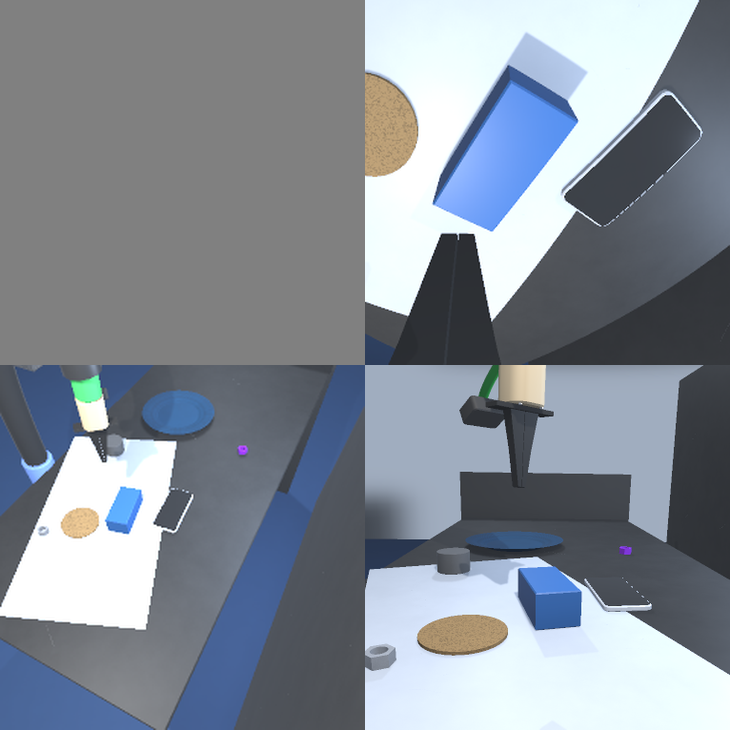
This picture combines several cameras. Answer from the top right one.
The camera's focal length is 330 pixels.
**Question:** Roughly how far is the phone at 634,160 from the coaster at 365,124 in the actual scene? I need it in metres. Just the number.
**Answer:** 0.244

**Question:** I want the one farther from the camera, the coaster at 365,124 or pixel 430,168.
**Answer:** pixel 430,168

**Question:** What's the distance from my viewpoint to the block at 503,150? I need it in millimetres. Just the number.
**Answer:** 234

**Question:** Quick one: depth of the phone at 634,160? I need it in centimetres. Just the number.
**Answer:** 30.0

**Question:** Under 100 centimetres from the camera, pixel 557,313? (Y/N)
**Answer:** Y

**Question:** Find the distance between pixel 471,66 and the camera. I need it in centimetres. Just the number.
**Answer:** 24.1

